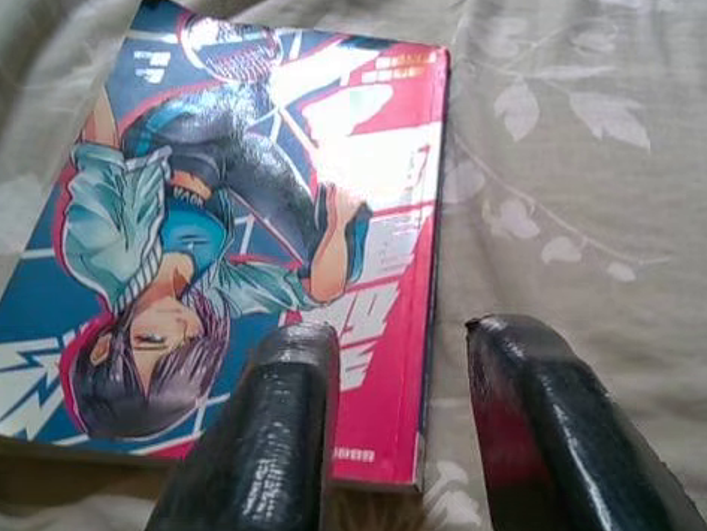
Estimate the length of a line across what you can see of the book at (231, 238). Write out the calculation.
Actual size ≈ 15.0 cm
Endpoints: (38, 219), (433, 259)
Size in pixels = √((433 − 38)² + (259 − 219)²) = 397 px
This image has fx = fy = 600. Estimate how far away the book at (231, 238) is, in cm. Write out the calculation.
Distance = focal length × actual size / size in pixels = 600 × 15.0 / 397 = 22.7 cm
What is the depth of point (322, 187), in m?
0.245
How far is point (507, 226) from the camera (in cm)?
24.3
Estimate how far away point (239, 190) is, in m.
0.241
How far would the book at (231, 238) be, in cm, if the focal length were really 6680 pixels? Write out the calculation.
Distance = focal length × actual size / size in pixels = 6680 × 15.0 / 397 = 252.4 cm
